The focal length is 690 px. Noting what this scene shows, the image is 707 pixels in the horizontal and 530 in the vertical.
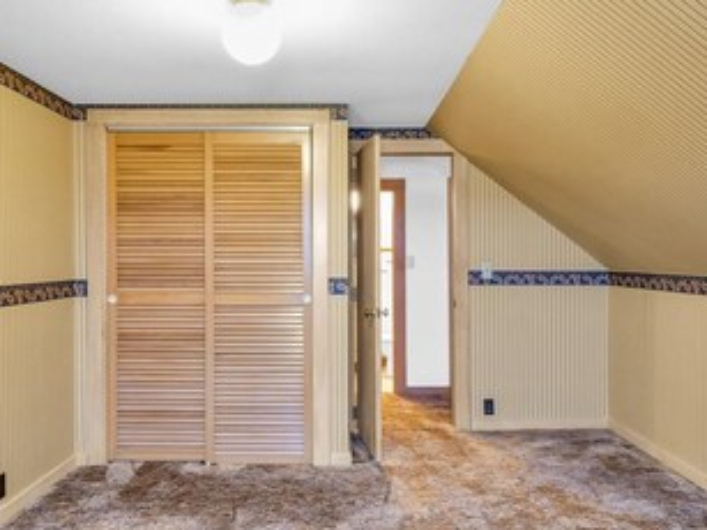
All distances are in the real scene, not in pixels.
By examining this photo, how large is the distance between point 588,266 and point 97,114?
131 inches

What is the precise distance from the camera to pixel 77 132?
3982 millimetres

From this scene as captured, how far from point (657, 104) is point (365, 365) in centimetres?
237

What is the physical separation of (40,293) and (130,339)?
0.64 metres

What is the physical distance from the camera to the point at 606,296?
483 cm

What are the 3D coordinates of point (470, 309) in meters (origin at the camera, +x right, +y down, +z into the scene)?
(0.80, 0.31, 4.80)

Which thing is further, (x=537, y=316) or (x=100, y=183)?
(x=537, y=316)

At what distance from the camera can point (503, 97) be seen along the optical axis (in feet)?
10.9

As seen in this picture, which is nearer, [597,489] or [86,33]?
[86,33]

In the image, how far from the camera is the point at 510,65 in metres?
2.95

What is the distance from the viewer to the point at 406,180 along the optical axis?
20.5 feet

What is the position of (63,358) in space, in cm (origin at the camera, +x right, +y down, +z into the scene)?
(-162, 52, 383)

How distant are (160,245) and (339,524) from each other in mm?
1908

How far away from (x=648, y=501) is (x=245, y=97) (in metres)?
2.94

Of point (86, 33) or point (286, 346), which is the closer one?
point (86, 33)

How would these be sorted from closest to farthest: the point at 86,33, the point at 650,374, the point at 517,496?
the point at 86,33 < the point at 517,496 < the point at 650,374

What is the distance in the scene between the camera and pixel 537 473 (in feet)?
12.6

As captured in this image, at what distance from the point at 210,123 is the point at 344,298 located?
1271 millimetres

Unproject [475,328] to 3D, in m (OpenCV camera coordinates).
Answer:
(0.84, 0.44, 4.80)

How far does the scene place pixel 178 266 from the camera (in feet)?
13.3

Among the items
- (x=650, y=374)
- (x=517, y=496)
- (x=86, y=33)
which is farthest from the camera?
(x=650, y=374)

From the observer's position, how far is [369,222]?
4.08 metres

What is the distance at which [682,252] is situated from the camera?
11.6 feet
